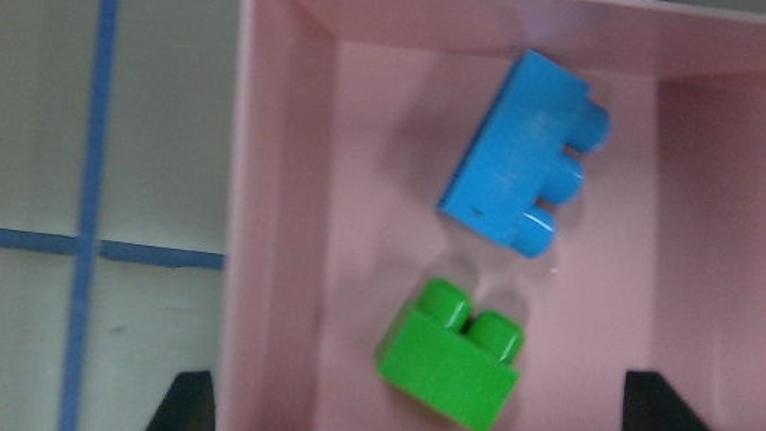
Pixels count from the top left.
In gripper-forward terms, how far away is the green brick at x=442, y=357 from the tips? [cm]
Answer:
18.8 centimetres
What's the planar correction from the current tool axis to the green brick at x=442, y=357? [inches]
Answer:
Right by 1.0 inches, then down by 3.1 inches
